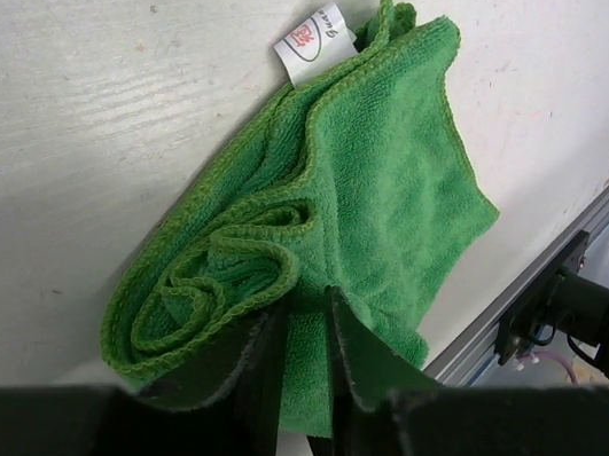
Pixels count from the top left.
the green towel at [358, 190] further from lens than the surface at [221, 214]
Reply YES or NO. YES
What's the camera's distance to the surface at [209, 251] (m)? 0.135 m
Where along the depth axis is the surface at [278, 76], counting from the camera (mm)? 145 mm
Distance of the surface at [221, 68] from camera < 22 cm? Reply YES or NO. YES
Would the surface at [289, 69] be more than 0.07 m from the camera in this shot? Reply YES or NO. YES
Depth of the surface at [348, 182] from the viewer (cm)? 16.1 cm
